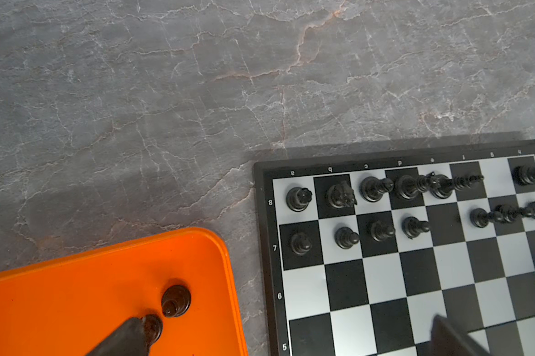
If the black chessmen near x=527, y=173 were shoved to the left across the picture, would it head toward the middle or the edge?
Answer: The middle
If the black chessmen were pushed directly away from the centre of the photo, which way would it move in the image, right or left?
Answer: Right
